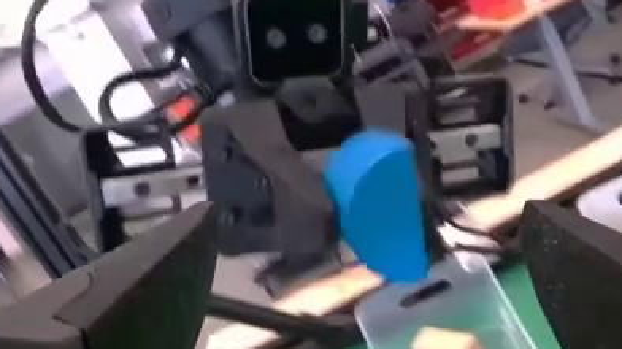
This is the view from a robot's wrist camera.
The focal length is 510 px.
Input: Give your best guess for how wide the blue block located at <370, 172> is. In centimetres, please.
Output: 2.2cm.
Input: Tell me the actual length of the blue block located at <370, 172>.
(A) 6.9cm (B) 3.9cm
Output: (B) 3.9cm
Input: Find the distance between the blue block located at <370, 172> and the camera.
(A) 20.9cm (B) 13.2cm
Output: (B) 13.2cm
